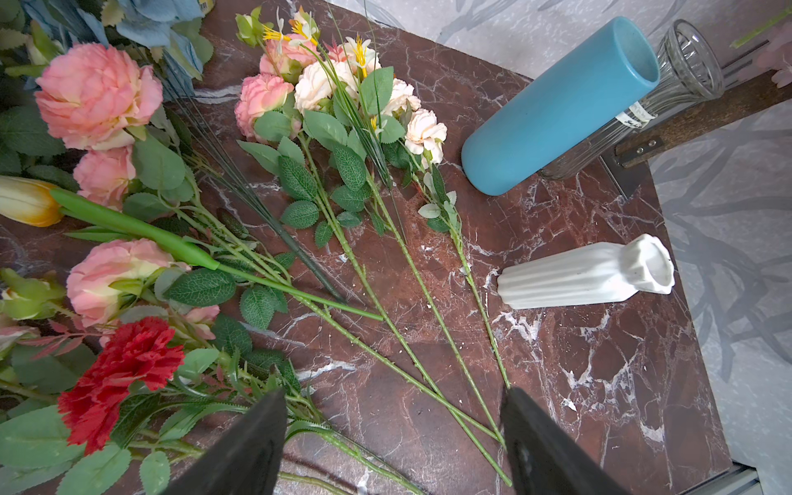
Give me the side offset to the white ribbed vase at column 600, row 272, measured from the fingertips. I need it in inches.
8.1 in right
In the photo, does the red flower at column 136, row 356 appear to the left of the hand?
yes
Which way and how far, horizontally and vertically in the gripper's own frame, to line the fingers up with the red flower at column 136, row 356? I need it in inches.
6.2 in left, 1.8 in down
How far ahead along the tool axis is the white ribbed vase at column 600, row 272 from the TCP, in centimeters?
approx. 17.3 cm
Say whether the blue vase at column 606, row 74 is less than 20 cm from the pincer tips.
no
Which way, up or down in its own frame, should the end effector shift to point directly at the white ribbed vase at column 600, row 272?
down
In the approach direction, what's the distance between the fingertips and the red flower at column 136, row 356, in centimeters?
approx. 6.1 cm
